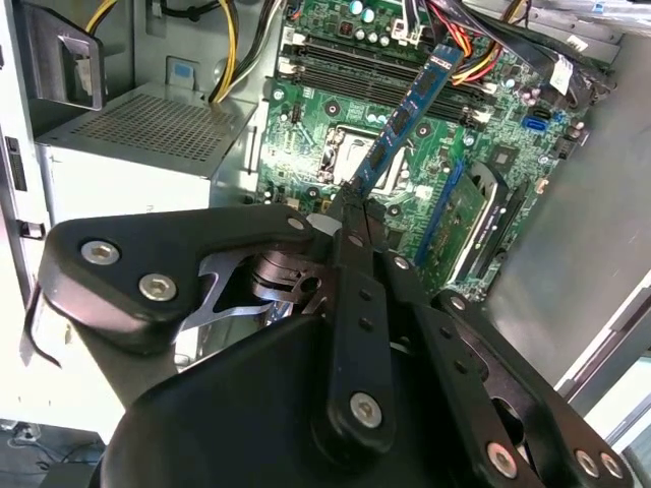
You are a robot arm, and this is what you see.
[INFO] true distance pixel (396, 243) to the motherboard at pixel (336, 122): 126 mm
